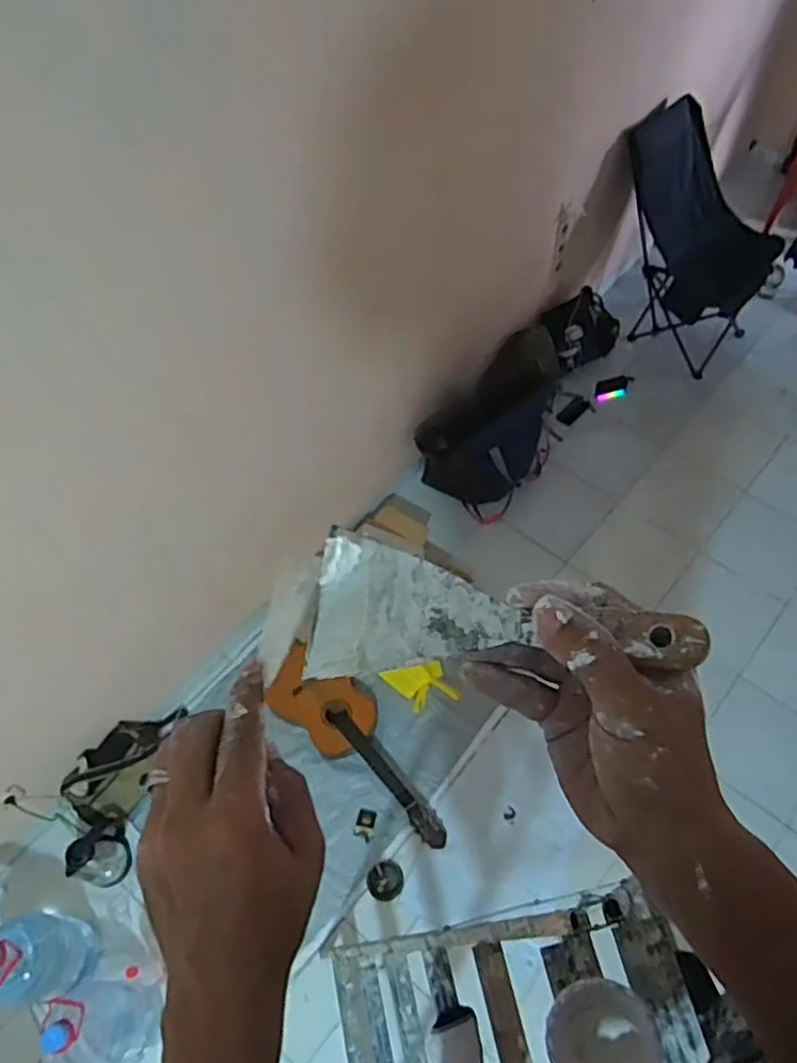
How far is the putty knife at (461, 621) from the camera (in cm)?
30.6
